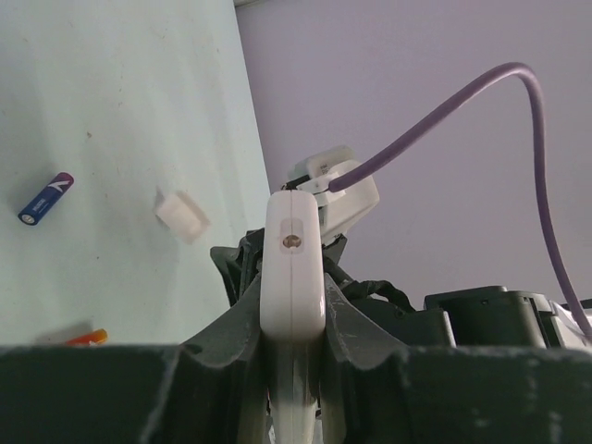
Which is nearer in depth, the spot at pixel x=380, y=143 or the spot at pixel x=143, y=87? the spot at pixel x=143, y=87
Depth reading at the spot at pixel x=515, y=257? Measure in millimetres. about 752mm
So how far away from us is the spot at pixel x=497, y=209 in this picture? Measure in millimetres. about 754mm
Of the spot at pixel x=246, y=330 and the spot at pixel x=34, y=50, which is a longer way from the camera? the spot at pixel x=34, y=50
